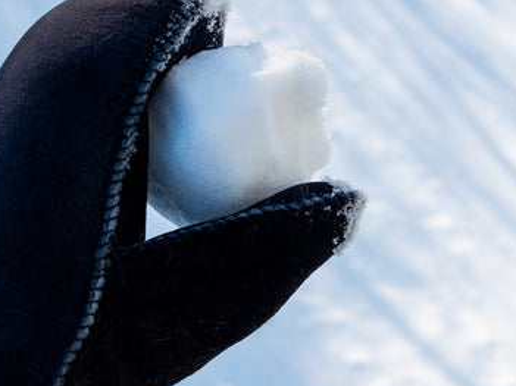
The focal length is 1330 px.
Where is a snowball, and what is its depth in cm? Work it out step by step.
Position in the image: (235, 129)
Edge pixels: (149, 195), (322, 63)
Span in pixels = √((322 - 149)² + (195 - 63)²) = 218 px
Actual span ≈ 6.4 cm
Distance from the camera = focal length · actual span / span in pixels = 1330 · 6.4 / 218 = 39.0 cm
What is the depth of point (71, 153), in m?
0.37
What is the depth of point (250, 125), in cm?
38.7
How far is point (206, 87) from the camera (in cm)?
38.5
